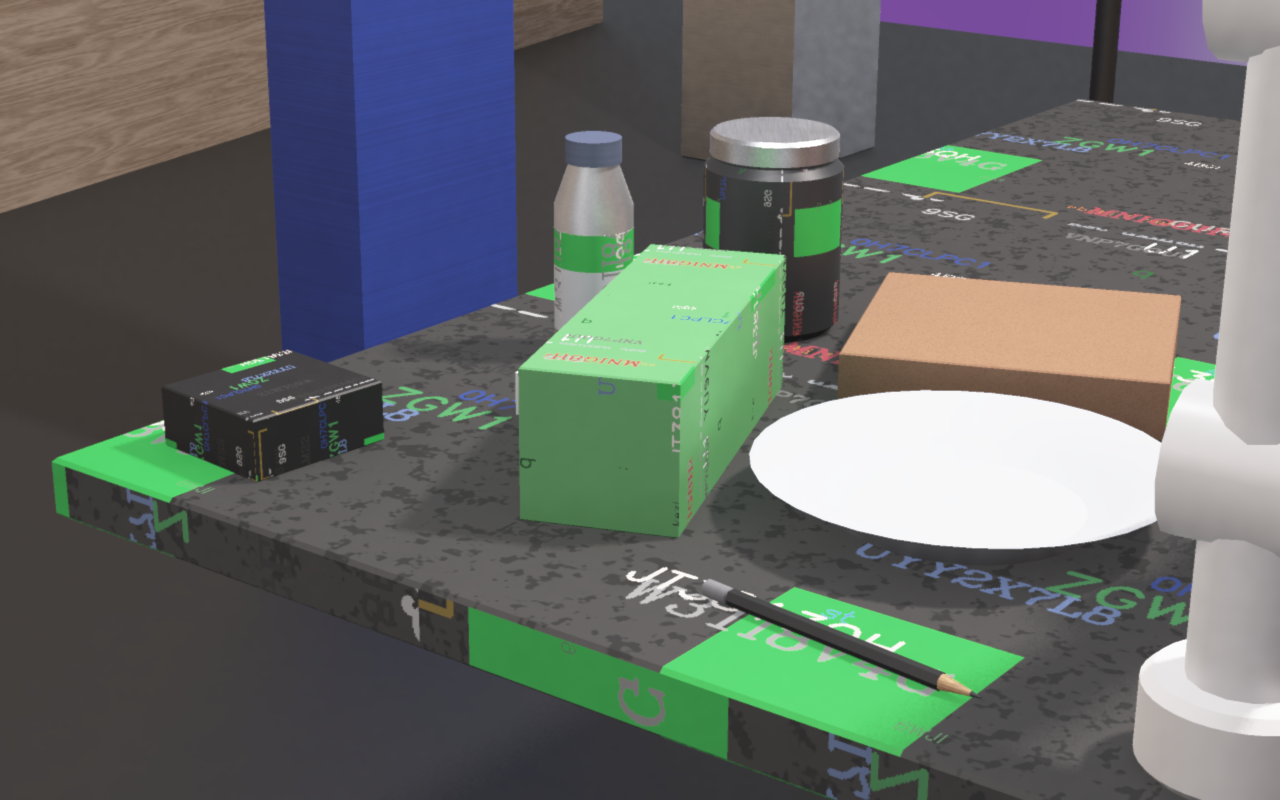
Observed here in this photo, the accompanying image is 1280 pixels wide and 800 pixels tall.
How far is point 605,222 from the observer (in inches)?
44.07

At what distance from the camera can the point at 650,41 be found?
18.777 ft

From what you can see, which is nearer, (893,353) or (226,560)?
(226,560)

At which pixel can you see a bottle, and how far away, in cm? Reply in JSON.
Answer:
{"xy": [590, 222], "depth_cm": 111.8}

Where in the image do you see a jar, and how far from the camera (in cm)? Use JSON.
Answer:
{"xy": [781, 208], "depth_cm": 114.8}

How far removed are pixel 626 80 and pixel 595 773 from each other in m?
3.392

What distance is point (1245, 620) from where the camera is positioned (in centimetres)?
69.7

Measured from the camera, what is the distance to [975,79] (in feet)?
17.222

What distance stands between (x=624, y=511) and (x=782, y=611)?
11.3 centimetres

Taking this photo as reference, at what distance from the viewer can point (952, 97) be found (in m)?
5.038

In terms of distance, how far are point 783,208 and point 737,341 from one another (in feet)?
0.569

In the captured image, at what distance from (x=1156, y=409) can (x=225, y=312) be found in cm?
253.1

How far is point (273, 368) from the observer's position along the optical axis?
1.038 m

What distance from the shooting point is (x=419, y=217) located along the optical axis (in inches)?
98.15

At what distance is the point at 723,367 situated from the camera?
0.972 m

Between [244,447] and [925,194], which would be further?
[925,194]

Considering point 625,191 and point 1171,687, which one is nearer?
point 1171,687

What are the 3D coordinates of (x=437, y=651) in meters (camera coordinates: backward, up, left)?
(-0.878, -0.104, 0.084)

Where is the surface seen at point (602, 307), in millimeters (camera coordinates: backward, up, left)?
(-998, 43, 18)
